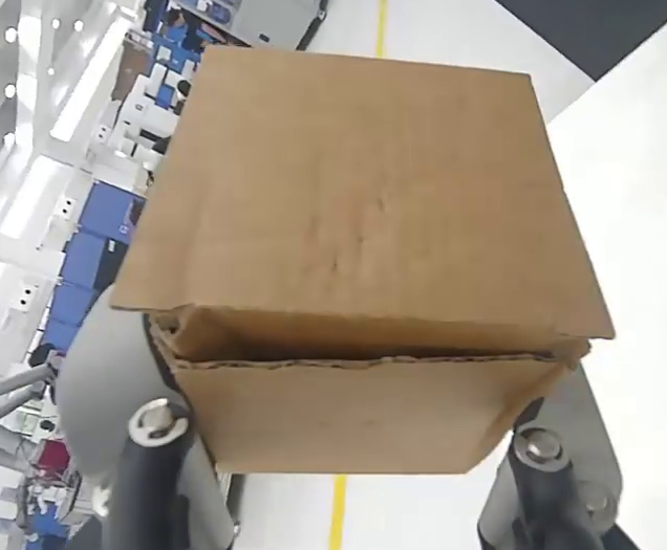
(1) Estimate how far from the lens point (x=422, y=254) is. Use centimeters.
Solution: approx. 8.8 centimeters
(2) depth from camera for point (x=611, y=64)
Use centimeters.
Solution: approx. 121.4 centimeters
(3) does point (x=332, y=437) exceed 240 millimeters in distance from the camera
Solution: no
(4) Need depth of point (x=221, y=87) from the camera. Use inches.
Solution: approx. 4.5 inches
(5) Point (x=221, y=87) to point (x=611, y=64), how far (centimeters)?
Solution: approx. 138.4 centimeters
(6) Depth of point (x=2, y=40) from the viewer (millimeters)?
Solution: approx. 7332 millimeters
